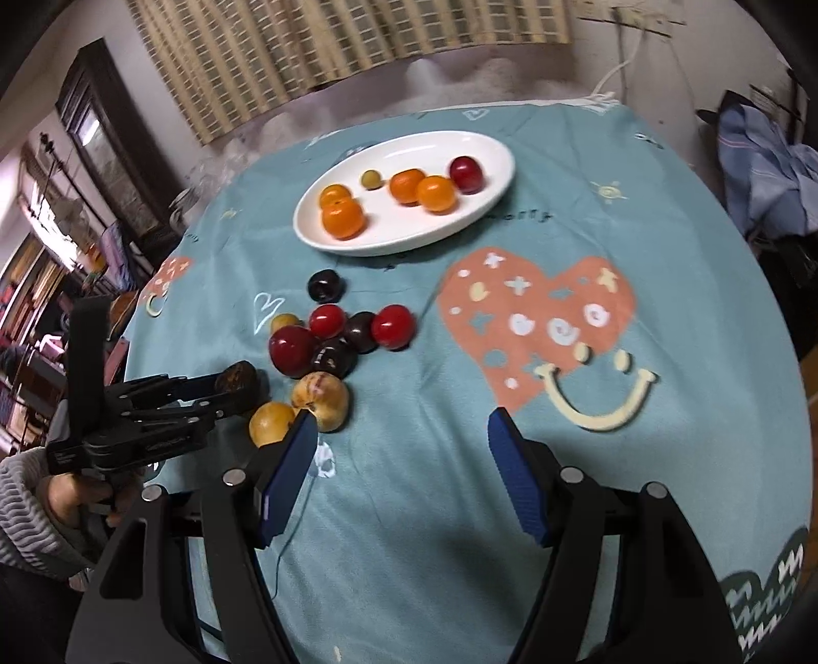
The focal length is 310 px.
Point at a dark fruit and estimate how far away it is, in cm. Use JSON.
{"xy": [359, 326], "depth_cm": 22.8}
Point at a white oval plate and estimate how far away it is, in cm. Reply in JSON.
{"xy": [396, 227], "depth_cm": 30.7}
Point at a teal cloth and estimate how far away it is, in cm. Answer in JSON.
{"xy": [404, 556], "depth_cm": 14.4}
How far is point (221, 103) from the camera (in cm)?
79.6
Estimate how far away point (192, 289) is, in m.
0.39
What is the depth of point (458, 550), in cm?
13.8
